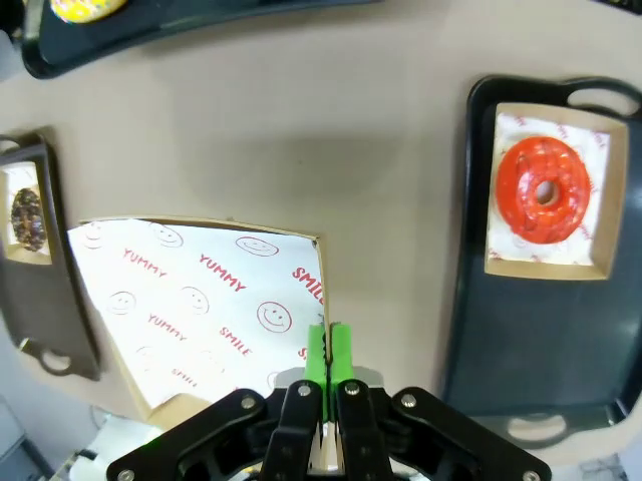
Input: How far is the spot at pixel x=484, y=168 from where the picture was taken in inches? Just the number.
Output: 10.9
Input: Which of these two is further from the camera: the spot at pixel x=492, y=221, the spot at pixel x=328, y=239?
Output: spot at pixel x=328, y=239
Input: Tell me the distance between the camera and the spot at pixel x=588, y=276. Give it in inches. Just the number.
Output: 10.8
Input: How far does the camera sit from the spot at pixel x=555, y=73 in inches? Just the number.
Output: 9.8
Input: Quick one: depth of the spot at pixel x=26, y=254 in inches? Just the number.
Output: 16.1
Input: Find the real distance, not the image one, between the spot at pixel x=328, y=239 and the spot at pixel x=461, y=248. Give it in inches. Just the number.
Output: 4.9
